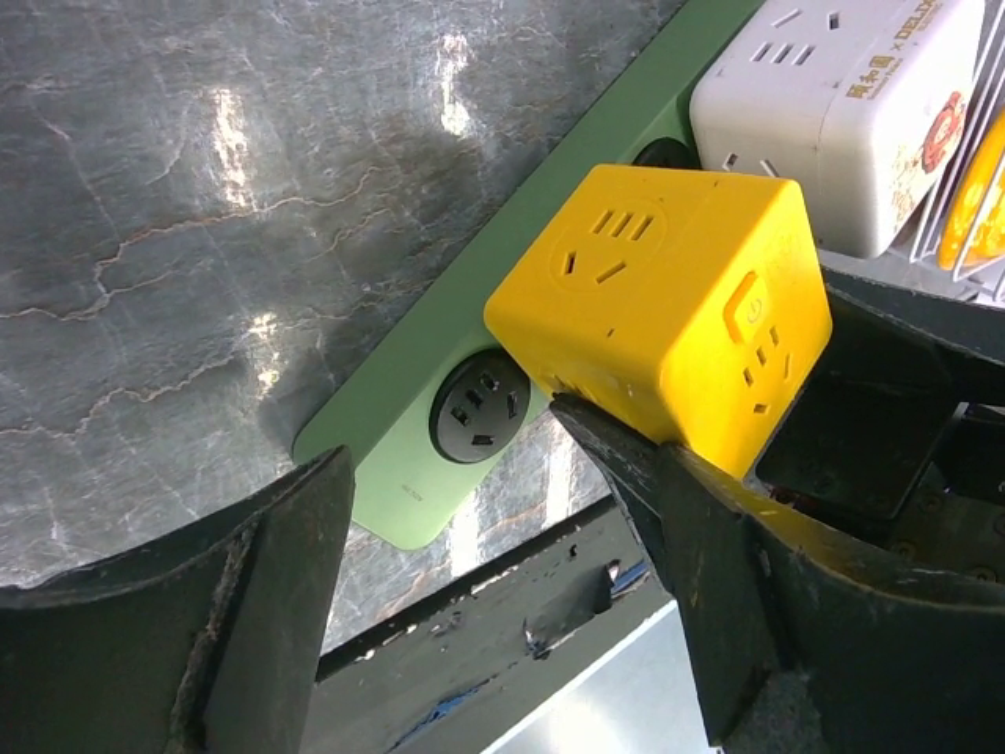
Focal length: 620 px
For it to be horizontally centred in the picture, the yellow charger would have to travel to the left.
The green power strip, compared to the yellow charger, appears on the left side in the image.
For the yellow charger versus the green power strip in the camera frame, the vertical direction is up.
